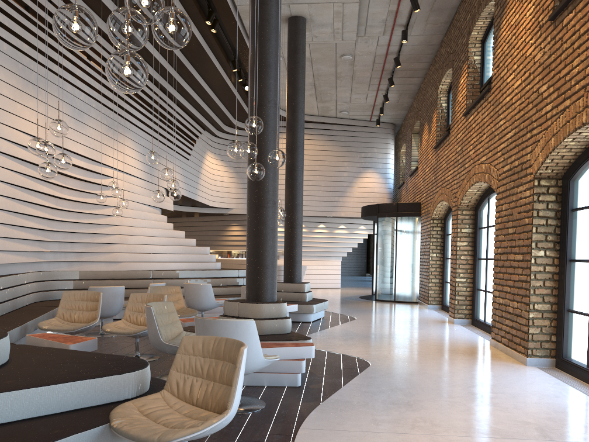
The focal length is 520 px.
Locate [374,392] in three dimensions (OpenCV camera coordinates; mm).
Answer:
(741, 1585, 4642)

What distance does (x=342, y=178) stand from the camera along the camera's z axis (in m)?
18.9

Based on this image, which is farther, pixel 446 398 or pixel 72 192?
pixel 72 192

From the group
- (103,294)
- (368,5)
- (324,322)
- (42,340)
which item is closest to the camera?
(42,340)

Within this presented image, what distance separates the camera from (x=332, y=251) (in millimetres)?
20736

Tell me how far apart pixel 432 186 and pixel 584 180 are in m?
6.99

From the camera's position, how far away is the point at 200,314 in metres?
9.68

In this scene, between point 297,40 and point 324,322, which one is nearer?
point 324,322

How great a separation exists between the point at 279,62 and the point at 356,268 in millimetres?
29869

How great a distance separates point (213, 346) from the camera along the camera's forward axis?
3.03 m

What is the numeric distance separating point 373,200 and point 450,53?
26.9 ft

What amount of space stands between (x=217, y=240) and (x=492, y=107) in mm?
13338

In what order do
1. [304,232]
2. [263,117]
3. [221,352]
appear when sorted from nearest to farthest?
[221,352] < [263,117] < [304,232]

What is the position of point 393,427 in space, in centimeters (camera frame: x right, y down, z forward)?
(73, 152, 368)

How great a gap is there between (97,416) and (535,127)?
5661 mm

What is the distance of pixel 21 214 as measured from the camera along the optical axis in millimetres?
7696

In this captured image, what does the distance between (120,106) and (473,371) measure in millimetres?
8248

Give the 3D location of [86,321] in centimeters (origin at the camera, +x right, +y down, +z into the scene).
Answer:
(-262, 126, 636)

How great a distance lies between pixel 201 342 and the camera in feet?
10.1

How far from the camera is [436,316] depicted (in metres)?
11.0

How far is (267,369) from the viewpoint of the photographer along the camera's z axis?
15.9ft

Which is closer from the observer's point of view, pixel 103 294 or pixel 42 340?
pixel 42 340

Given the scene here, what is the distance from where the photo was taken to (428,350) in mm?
6880
